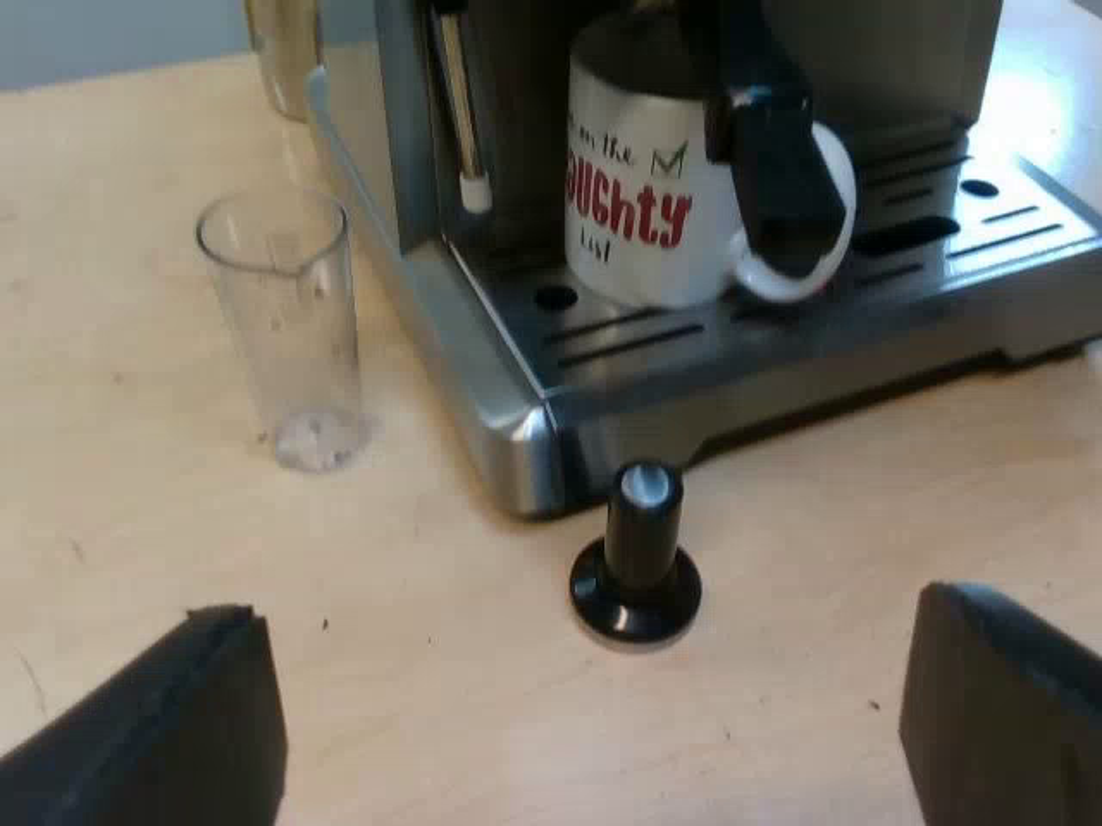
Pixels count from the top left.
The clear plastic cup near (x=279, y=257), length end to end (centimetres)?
11.7
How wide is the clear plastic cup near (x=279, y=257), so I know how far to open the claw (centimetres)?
4.4
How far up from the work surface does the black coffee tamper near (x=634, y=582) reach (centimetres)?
6.9
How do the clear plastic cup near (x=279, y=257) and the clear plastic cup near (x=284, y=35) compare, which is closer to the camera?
clear plastic cup near (x=279, y=257)
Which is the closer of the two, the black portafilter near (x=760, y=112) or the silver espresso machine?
black portafilter
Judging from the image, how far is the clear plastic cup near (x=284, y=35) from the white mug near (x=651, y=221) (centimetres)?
31.0
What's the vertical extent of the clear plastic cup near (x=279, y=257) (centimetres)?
10.9
